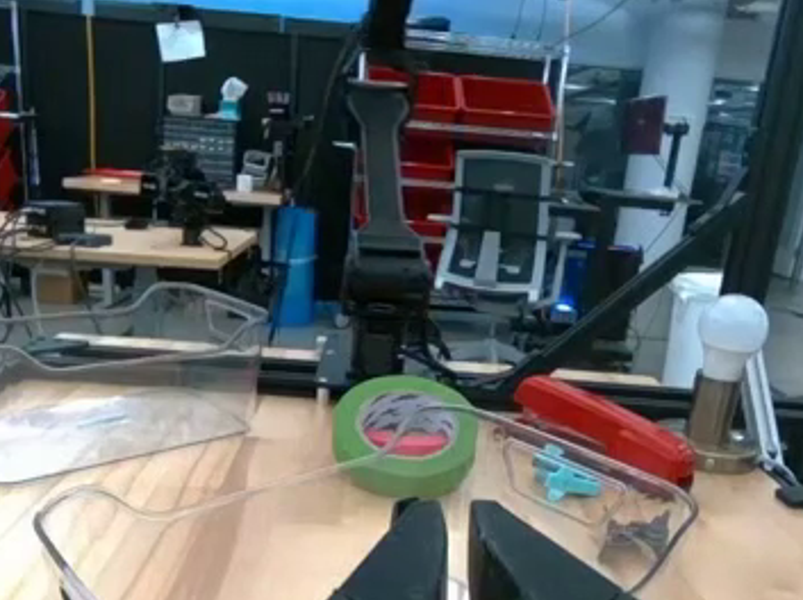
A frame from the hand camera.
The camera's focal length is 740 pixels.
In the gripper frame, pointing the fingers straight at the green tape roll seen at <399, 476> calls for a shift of 0.3 in to the left and 6.9 in down.
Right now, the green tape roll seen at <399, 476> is 17.2 in from the gripper tips.
